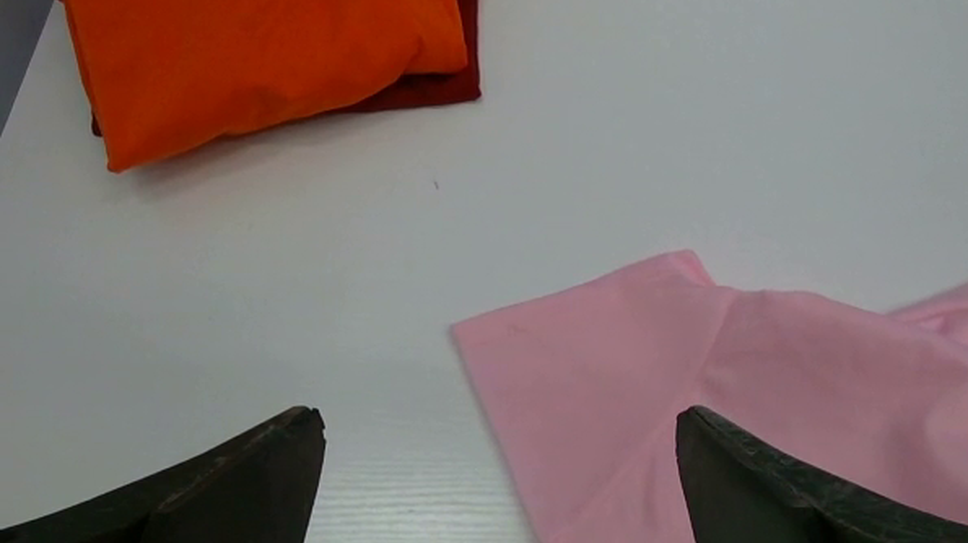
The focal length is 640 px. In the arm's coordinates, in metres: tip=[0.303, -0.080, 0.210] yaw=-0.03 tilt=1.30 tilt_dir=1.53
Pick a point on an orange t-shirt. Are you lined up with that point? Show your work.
Orange t-shirt: pixel (204, 44)
Going straight down, the gripper lands at: (496, 530)
Error right in the picture ≈ -0.171 m
Error up in the picture ≈ 0.260 m
Picture right, in the arm's axes = (cos(yaw), sin(yaw)) = (cos(-0.03), sin(-0.03)) = (1.000, -0.030)
Picture up, in the arm's axes = (-sin(yaw), cos(yaw)) = (0.030, 1.000)
Move = error right * picture right + error up * picture up = -0.171 * (1.000, -0.030) + 0.260 * (0.030, 1.000) = (-0.163, 0.265) m
Target = tip + move = (0.303, -0.080) + (-0.163, 0.265) = (0.140, 0.185) m
Length of the move = sqrt((-0.163)^2 + 0.265^2) = 0.311 m
Lined up (within 0.02 m)? 0.311 >= 0.02, so no
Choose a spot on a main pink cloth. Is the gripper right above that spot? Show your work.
Main pink cloth: pixel (913, 402)
Going straight down, the gripper lands at: (496, 530)
Error right in the picture ≈ 0.230 m
Error up in the picture ≈ 0.066 m
Picture right, in the arm's axes = (cos(yaw), sin(yaw)) = (cos(-0.03), sin(-0.03)) = (1.000, -0.030)
Picture up, in the arm's axes = (-sin(yaw), cos(yaw)) = (0.030, 1.000)
Move = error right * picture right + error up * picture up = 0.230 * (1.000, -0.030) + 0.066 * (0.030, 1.000) = (0.232, 0.059) m
Target = tip + move = (0.303, -0.080) + (0.232, 0.059) = (0.535, -0.021) m
Length of the move = sqrt(0.232^2 + 0.059^2) = 0.239 m
Lined up (within 0.02 m)? 0.239 >= 0.02, so no
